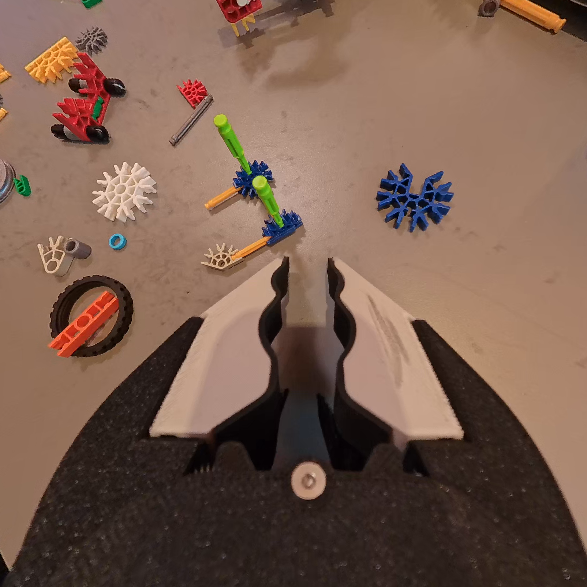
[request] For my depth test, please say which of the spot at 290,256 and the spot at 481,387 is the farther object.
[reply] the spot at 290,256
[request] Is it the bench at 492,283 or the spot at 360,354 that's farther from the camera?
[reply] the bench at 492,283
[request] What is the distance between the camera and the spot at 255,366 (inches)? No need to be exact.
[reply] 3 inches
[request] Tell me which of the spot at 113,333 and the spot at 470,422 sits nearer to the lens.
[reply] the spot at 470,422
